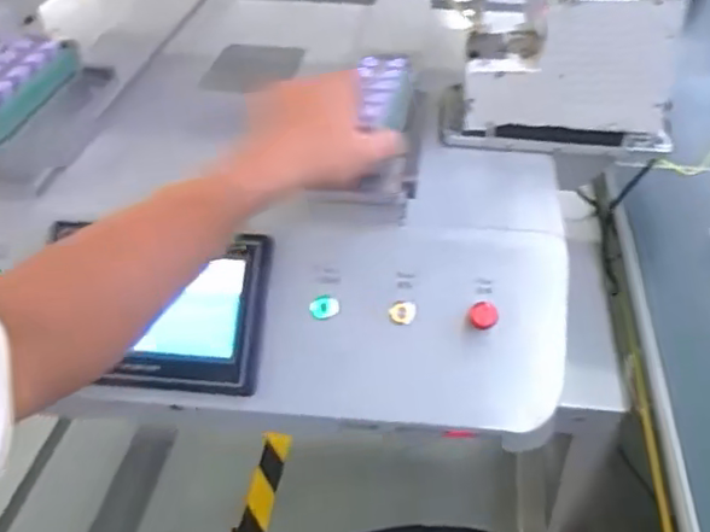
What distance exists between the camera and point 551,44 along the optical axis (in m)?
0.707

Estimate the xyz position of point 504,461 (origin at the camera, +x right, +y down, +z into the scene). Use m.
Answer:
(0.279, 0.366, 1.349)

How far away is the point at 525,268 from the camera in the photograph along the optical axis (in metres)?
0.633

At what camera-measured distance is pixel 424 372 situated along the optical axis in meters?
0.635

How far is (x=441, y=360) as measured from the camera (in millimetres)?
635

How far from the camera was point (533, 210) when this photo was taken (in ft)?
2.597

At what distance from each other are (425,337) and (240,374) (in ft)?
0.540

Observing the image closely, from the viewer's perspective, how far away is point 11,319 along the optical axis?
51.2 cm

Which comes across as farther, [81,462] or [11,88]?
[81,462]

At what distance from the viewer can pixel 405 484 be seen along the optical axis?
4.607 ft

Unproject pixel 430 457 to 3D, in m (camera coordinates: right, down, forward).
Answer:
(0.148, 0.376, 1.424)

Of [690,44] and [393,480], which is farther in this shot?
[393,480]

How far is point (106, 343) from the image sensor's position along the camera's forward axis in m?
0.533

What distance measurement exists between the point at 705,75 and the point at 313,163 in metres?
0.769

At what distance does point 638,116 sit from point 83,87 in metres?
0.606

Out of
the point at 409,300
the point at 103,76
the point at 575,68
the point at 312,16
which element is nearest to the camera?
the point at 409,300

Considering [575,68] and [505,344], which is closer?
[505,344]

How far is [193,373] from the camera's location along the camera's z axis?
65.1cm

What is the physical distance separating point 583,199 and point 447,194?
0.782 ft

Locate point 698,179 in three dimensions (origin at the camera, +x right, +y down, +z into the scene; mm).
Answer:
(405, -103, 839)

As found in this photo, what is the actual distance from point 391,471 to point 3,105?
3.219 ft

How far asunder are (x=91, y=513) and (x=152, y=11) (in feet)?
3.210

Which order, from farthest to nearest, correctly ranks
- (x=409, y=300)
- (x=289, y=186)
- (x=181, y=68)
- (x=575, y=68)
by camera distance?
(x=181, y=68) → (x=575, y=68) → (x=409, y=300) → (x=289, y=186)
